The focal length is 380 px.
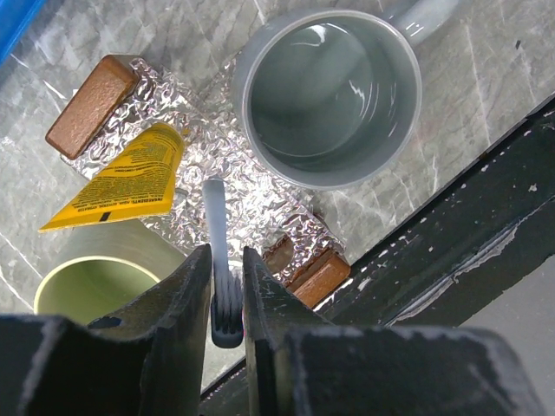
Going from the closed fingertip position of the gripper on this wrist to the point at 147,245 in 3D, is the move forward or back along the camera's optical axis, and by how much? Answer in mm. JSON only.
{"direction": "forward", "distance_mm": 76}

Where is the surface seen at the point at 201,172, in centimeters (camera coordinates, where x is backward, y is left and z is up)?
(-22.1, 4.6, 2.1)

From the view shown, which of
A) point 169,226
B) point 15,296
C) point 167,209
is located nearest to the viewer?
point 167,209

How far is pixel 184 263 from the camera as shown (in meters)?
0.117

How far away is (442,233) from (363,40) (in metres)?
0.177

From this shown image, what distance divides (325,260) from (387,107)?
0.099 metres

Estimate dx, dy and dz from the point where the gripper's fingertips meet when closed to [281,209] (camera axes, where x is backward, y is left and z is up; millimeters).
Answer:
(-87, -22, 18)

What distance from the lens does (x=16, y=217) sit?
0.923ft

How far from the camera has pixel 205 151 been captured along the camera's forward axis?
0.708ft

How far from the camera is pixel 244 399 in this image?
37.9cm

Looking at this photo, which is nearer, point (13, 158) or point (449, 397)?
point (449, 397)

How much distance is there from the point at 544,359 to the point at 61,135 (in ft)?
1.567

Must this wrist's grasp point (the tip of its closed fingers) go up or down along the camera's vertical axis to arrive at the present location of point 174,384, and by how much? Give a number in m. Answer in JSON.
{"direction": "down", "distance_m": 0.018}

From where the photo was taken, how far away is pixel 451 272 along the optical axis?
0.345 metres

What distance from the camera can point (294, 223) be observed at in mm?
239

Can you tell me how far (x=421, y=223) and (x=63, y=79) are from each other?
0.299 metres

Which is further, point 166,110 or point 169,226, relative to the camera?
point 169,226

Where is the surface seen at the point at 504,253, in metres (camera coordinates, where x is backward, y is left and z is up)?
(-0.342, -0.196, -0.040)

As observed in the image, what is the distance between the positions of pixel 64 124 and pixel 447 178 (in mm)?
279

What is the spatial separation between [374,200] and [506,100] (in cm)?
12.0

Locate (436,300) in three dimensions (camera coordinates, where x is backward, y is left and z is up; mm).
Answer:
(-353, -144, -84)

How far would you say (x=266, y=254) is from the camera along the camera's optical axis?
24.5cm

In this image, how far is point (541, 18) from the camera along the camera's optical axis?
0.903 ft

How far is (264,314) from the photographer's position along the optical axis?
0.265 feet

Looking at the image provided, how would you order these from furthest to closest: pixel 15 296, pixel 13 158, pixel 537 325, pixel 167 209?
1. pixel 537 325
2. pixel 15 296
3. pixel 13 158
4. pixel 167 209

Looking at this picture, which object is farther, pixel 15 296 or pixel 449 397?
pixel 15 296

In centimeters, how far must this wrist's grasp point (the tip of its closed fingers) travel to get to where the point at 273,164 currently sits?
7.2
